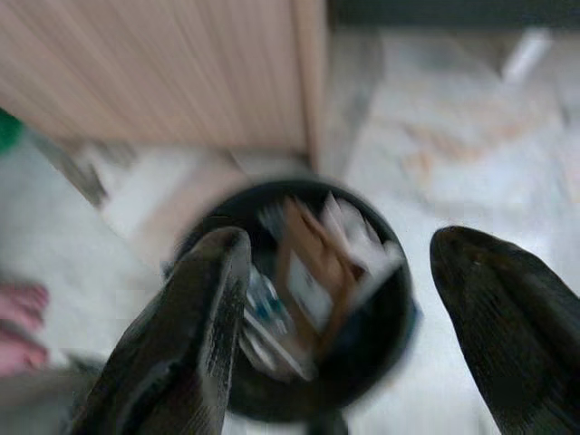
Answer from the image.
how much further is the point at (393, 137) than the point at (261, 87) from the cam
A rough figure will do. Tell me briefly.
Something like 28 centimeters.
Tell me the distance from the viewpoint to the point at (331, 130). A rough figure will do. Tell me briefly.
Around 81 centimeters.
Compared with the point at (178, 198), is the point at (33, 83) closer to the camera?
yes
